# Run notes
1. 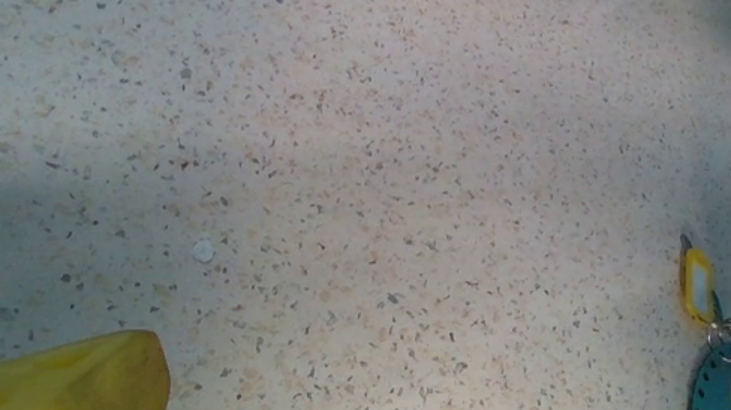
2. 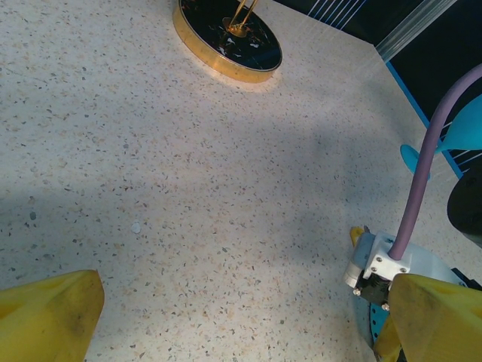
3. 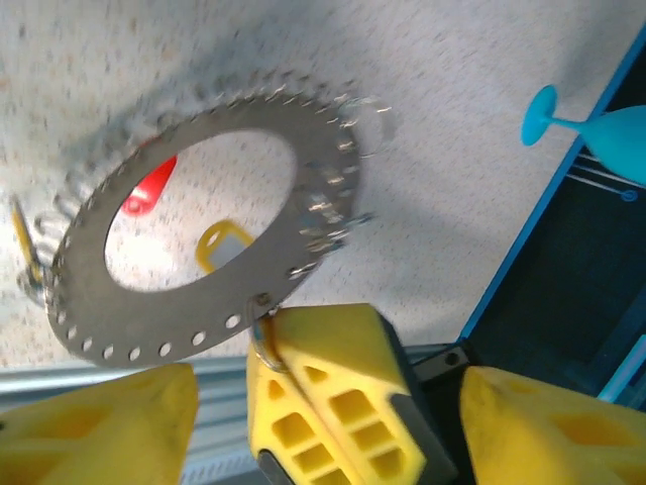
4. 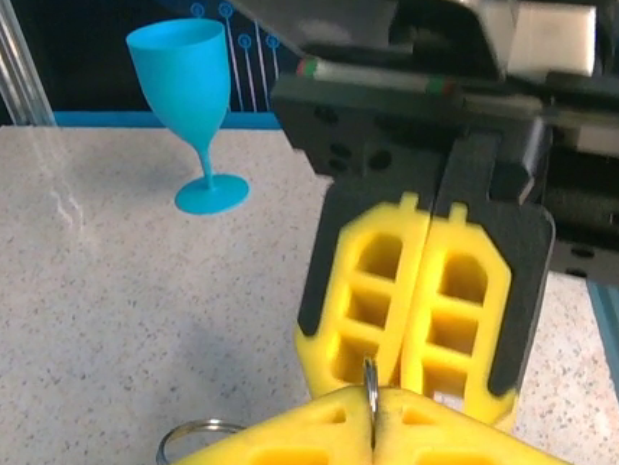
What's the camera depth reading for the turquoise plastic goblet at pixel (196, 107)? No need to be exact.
19 inches
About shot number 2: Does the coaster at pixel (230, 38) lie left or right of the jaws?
Left
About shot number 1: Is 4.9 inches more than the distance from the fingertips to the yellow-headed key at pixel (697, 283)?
No
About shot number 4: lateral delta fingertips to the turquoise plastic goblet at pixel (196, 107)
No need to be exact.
6 inches to the left
